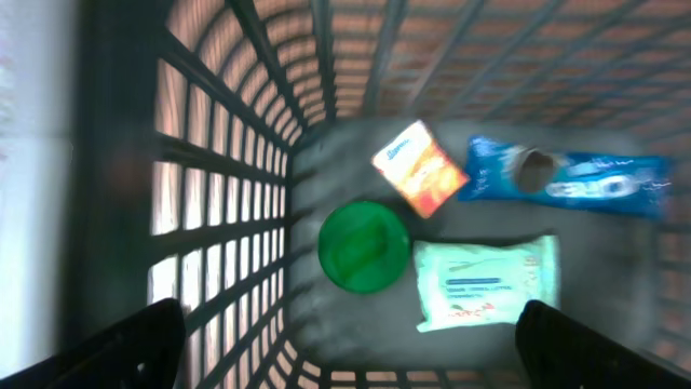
the spot at (578, 97) camera depth ... 27.0 cm.
greater camera distance (the spot at (564, 256), the spot at (259, 179)) ... The spot at (564, 256).
sensor-to-spot at (158, 115) distance ... 12.6 cm.
depth order the spot at (306, 244) vs the spot at (487, 86) - farther ... The spot at (306, 244).
